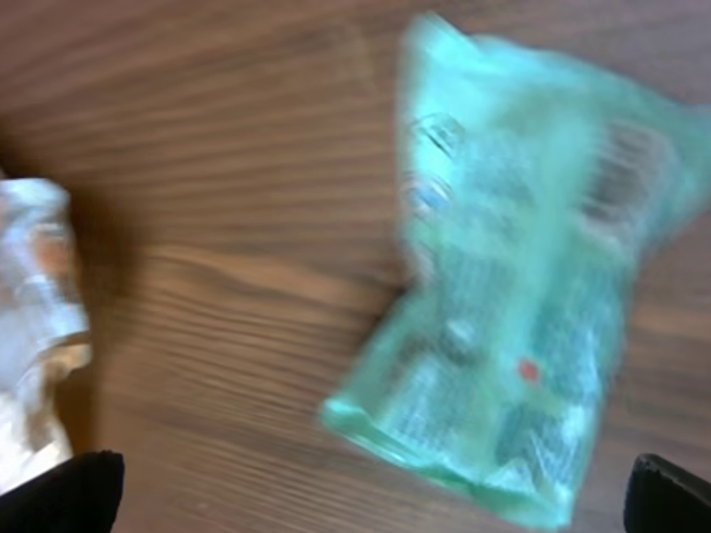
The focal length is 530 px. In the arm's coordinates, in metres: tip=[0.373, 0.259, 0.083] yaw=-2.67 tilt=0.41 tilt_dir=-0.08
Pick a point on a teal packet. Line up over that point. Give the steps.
Teal packet: pixel (536, 277)
Going straight down, the gripper lands at: (453, 352)
Gap right in the picture ≈ 0.023 m
Gap up in the picture ≈ 0.025 m
Picture right, in the arm's axes = (cos(yaw), sin(yaw)) = (cos(-2.67), sin(-2.67)) = (-0.891, -0.454)
Picture up, in the arm's axes = (-sin(yaw), cos(yaw)) = (0.454, -0.891)
Move = gap right × picture right + gap up × picture up = 0.023 × (-0.891, -0.454) + 0.025 × (0.454, -0.891) = (-0.009, -0.033) m
Goal = tip + move = (0.373, 0.259) + (-0.009, -0.033) = (0.364, 0.226) m
Length of the move = √((-0.009)² + (-0.033)²) = 0.034 m
Lined up before the move (within 0.02 m)? 0.034 ≥ 0.02, so no
